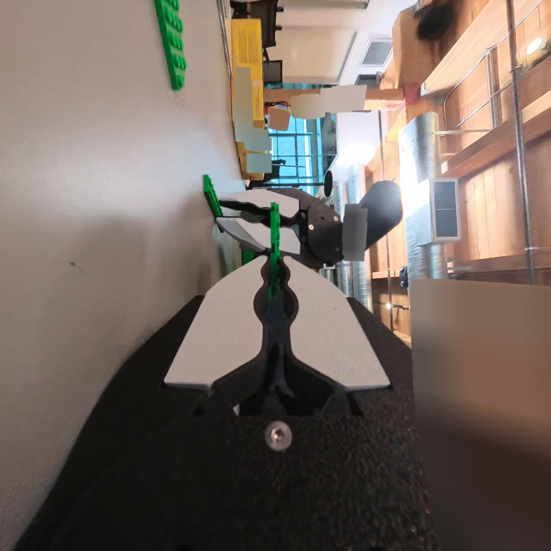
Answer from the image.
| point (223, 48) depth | 14 inches |
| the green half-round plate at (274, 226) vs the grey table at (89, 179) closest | The grey table |
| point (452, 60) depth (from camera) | 108 inches |
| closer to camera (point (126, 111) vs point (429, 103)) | Point (126, 111) |
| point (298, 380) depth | 3 inches |
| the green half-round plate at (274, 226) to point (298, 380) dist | 3 inches |
